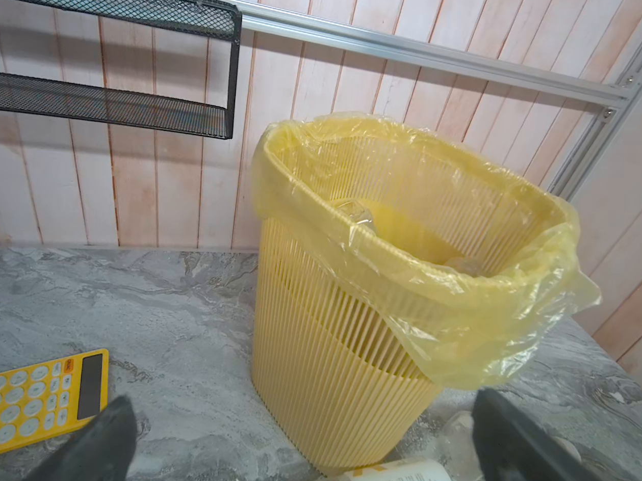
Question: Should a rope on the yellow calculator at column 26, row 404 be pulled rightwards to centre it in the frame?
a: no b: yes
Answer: b: yes

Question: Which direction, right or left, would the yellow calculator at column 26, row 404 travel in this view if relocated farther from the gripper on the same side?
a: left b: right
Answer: a: left

